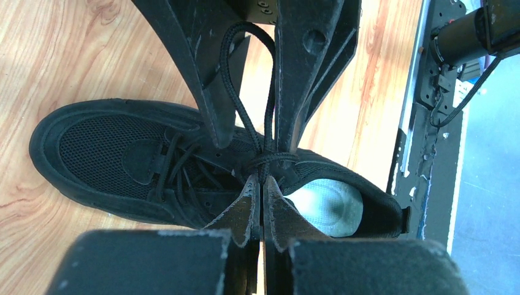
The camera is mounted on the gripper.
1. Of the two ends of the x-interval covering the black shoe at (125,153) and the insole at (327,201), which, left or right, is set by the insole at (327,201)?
right
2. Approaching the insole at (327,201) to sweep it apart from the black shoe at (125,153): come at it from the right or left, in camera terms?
left
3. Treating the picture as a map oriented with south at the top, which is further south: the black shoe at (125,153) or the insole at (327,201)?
the black shoe
